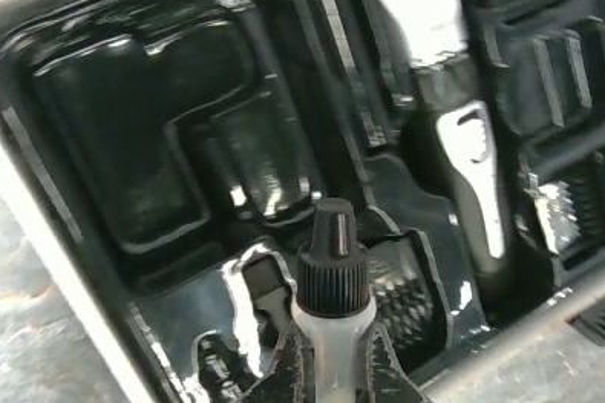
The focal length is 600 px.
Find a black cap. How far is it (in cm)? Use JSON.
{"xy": [333, 271], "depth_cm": 12.4}
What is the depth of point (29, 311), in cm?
24.9
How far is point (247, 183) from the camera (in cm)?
25.7
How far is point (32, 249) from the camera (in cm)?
24.4
